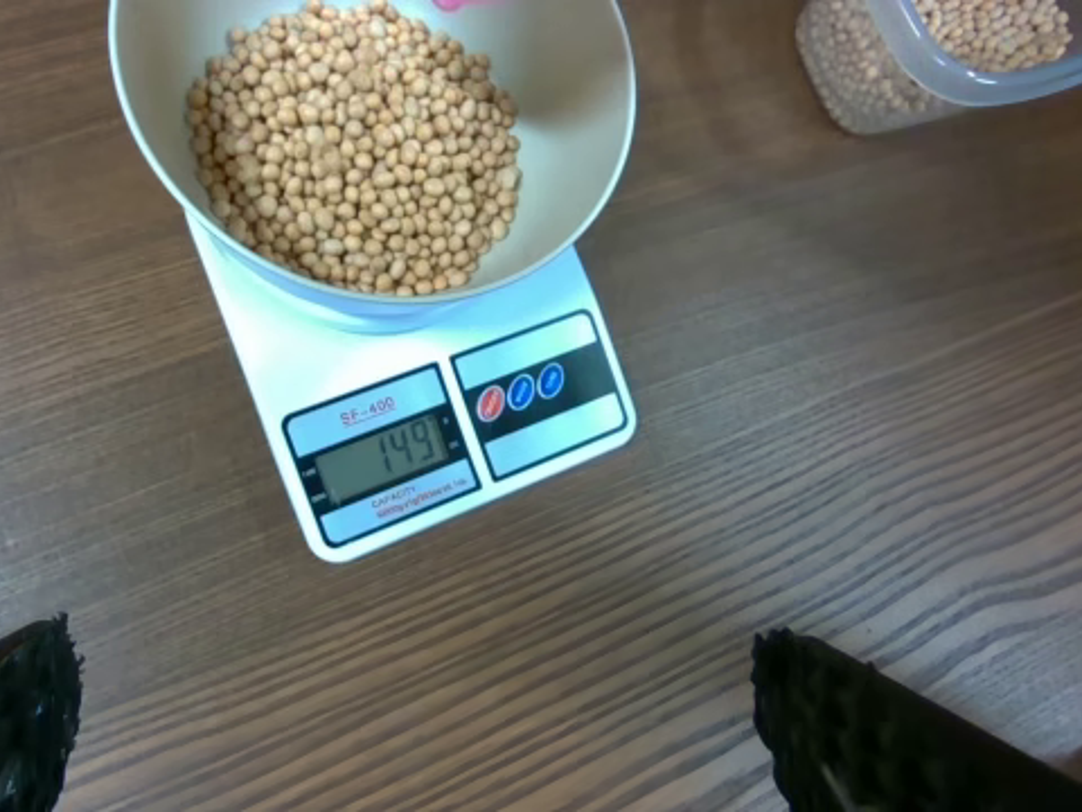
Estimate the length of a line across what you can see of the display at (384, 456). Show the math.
Real span: about 5.1 cm
Endpoints: (322, 482), (440, 435)
Span in the image = sqrt((440 - 322)^2 + (482 - 435)^2) = 127 px
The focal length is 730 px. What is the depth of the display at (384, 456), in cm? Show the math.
Distance = focal length * real span / span in the image = 730 * 5.1 / 127 = 29.3 cm
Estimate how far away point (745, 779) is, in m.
0.32
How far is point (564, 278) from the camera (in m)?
0.32
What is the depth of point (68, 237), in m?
0.30
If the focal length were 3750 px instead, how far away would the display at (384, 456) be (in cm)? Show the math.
Distance = focal length * real span / span in the image = 3750 * 5.1 / 127 = 150.6 cm
